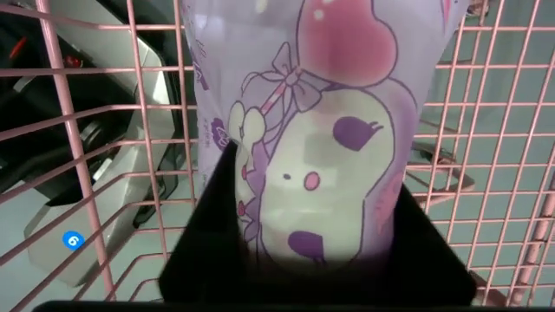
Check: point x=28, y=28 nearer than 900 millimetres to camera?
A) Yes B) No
A)
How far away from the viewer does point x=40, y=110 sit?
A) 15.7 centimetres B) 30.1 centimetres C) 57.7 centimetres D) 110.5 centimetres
C)
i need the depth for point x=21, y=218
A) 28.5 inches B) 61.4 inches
A)
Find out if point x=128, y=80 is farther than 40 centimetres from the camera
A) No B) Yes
B)
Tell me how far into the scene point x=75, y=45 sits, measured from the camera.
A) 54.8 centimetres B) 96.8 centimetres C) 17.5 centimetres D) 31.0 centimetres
A)
